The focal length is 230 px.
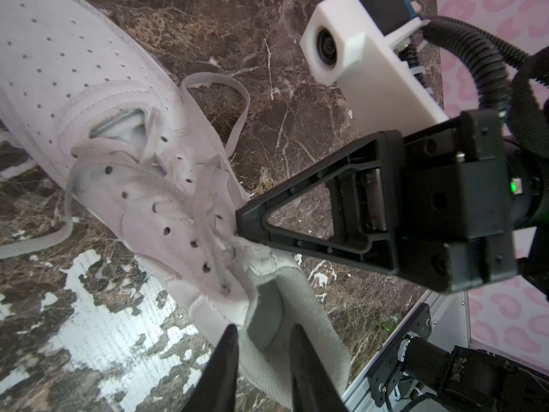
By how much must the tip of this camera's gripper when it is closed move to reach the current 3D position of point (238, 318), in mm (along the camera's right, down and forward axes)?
(-12, -1, 15)

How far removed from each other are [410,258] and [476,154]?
0.153 ft

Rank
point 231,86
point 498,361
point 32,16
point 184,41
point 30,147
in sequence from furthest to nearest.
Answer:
point 498,361, point 231,86, point 184,41, point 30,147, point 32,16

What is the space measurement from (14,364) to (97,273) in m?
0.067

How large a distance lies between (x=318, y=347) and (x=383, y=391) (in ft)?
1.245

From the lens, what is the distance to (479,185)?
92 millimetres

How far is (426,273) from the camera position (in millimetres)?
102

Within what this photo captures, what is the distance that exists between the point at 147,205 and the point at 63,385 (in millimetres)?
158

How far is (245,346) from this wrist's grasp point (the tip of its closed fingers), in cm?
3.8

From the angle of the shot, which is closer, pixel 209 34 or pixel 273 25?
pixel 209 34

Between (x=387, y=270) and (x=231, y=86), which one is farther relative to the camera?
(x=231, y=86)

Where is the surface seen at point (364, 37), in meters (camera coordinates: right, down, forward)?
(0.045, -0.079, 0.119)

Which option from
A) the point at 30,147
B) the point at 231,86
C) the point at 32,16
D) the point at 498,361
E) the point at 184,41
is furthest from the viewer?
the point at 498,361

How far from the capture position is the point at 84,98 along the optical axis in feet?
0.348

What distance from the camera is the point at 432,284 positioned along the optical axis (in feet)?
0.328

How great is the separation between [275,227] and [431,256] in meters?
0.069

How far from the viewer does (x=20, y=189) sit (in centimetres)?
13.9

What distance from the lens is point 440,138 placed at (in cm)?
10.4

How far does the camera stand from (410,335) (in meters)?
0.429

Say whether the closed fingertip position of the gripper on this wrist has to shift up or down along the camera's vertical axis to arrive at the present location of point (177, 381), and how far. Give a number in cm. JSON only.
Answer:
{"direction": "down", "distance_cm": 9.8}

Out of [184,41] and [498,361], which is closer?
[184,41]

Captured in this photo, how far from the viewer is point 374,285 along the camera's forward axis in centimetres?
38.0

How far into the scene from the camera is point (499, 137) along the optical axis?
93mm

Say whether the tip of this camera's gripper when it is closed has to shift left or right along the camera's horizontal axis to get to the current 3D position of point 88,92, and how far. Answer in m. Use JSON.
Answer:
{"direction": "left", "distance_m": 0.085}

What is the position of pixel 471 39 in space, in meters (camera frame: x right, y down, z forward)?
(0.090, -0.071, 0.110)

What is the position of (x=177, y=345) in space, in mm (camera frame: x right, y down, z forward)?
(-88, 117, 203)

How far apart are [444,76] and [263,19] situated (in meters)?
0.481
